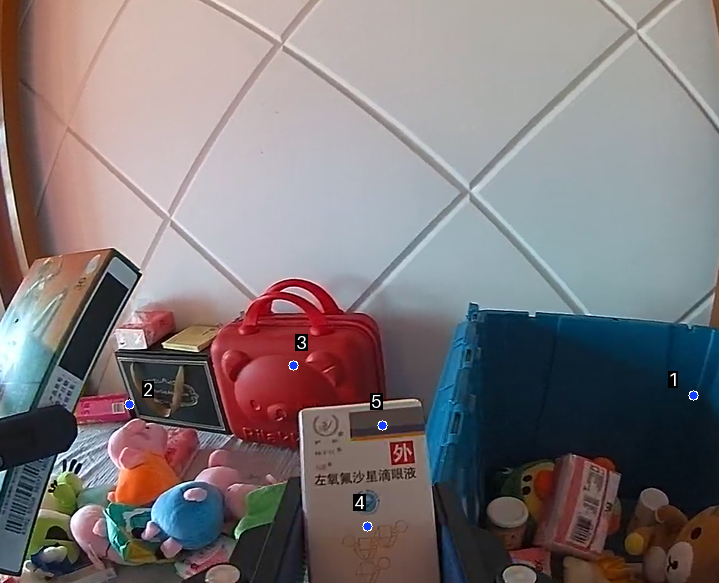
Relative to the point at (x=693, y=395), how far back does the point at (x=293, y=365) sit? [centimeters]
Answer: 20.8 centimetres
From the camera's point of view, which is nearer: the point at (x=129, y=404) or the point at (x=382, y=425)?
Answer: the point at (x=382, y=425)
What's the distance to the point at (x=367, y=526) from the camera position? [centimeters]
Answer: 9.2 centimetres
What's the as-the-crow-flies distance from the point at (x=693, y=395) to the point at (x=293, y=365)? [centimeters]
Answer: 62.3 centimetres
